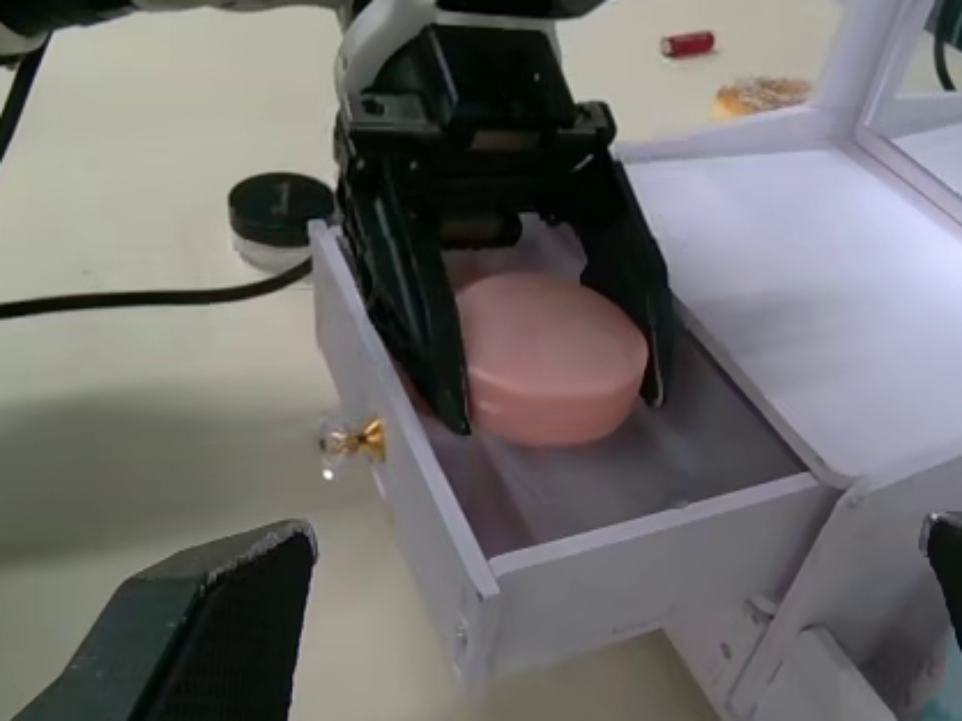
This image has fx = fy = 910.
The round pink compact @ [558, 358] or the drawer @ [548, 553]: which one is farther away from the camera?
The round pink compact lies farther out.
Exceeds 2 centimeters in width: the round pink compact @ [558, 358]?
Yes.
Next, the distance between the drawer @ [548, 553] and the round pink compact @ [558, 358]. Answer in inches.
The distance is about 2.4 inches.
